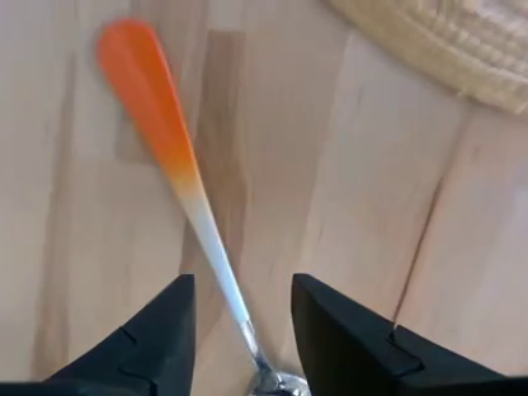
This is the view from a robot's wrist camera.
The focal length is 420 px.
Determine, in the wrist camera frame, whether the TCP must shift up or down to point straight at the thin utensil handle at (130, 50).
Up, as the camera sees it.
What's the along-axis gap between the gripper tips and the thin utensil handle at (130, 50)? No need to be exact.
About 2 in along the axis.
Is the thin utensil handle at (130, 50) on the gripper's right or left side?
Hmm, left.
